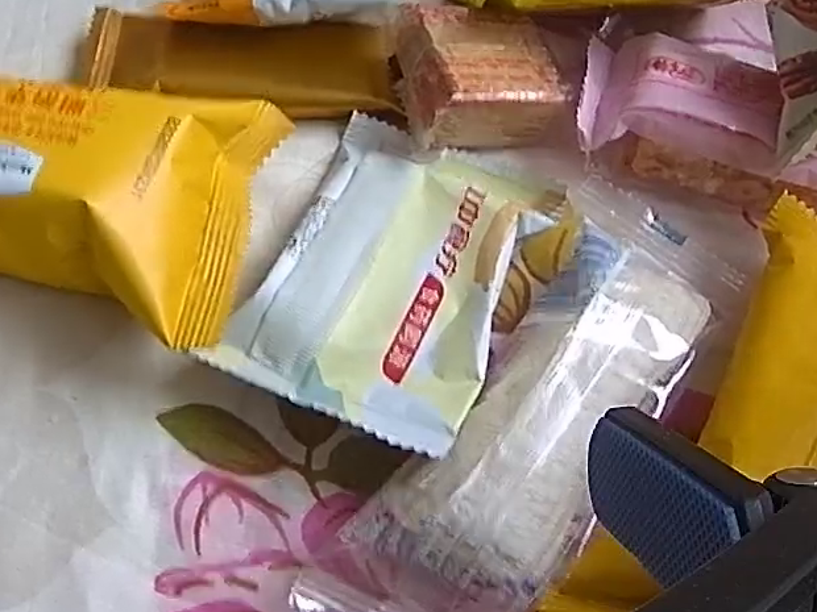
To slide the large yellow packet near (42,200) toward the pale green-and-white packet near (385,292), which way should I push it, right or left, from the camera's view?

right

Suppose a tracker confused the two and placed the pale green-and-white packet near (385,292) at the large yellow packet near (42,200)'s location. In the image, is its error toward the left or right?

left

